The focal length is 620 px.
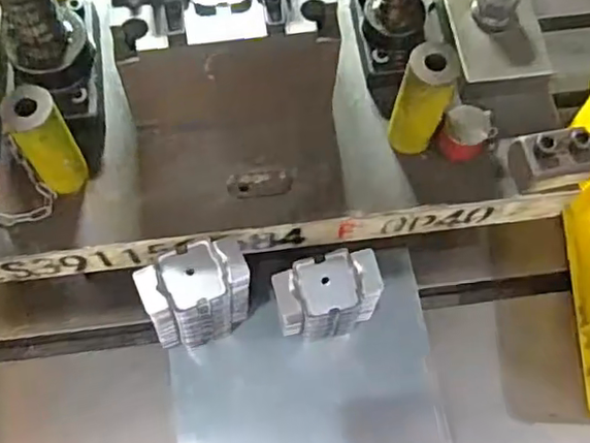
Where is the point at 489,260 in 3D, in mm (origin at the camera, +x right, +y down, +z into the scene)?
(212, 48, 688)

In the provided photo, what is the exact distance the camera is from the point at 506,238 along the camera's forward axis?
68.6 centimetres

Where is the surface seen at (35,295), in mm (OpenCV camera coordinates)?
(-276, 82, 639)

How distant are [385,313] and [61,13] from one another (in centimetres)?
40.8

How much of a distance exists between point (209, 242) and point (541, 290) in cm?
37.2

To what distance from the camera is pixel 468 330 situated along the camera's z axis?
653 millimetres

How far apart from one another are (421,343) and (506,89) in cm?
25.0

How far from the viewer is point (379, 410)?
0.609 meters

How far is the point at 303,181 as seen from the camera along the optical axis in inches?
22.31

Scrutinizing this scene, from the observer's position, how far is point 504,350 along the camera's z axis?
0.644 m

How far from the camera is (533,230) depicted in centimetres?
68.4

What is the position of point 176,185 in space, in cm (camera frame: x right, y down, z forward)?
(-10.2, -2.7, 53.3)

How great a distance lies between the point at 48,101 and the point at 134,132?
107 mm

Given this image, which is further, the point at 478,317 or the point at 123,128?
the point at 478,317

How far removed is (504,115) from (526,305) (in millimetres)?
203

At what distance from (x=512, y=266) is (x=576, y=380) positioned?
0.445 feet

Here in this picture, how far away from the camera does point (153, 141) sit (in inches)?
21.75

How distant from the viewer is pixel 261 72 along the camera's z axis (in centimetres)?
58.1

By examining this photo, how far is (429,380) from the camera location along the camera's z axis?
0.609 metres
